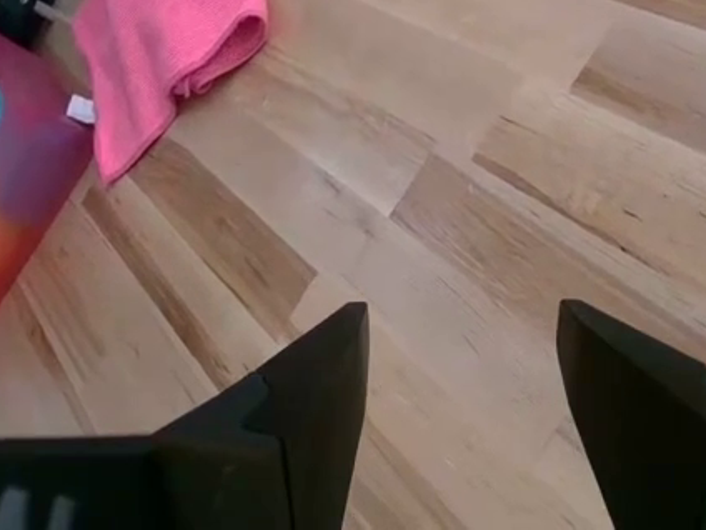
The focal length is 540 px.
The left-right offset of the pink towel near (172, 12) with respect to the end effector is 0.172 metres to the left.
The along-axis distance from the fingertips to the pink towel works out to 0.285 metres.
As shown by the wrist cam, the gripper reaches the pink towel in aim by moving up.
